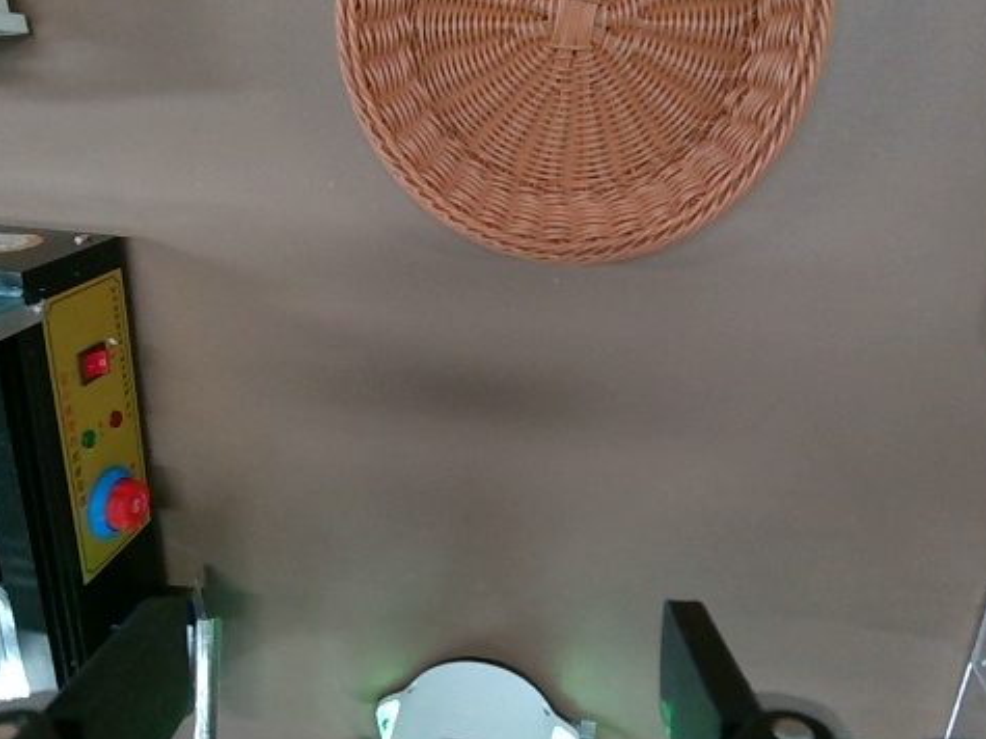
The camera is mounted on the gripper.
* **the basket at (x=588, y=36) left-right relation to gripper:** right
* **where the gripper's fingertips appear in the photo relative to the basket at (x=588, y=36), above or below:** below
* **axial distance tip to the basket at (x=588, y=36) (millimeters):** 396
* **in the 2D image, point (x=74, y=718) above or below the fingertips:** below
